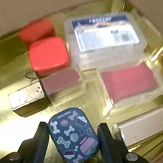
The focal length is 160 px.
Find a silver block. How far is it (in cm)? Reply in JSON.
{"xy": [29, 99], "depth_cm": 16.2}
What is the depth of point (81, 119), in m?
0.114
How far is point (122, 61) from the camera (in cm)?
19.2
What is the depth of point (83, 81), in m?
0.181
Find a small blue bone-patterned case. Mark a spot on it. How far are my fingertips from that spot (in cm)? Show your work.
Where the fingertips would meet: pixel (73, 125), depth ≈ 12.9 cm
Small blue bone-patterned case: pixel (73, 136), depth ≈ 10.8 cm
Forward = object depth − fingertip depth = 10.8 − 12.9 = -2.1 cm
Right of the fingertips ≈ -0.1 cm
Down from the fingertips ≈ 0.2 cm
Distance = √(forward² + right² + down²) = √((-2.1)² + (-0.1)² + 0.2²) = 2.1 cm
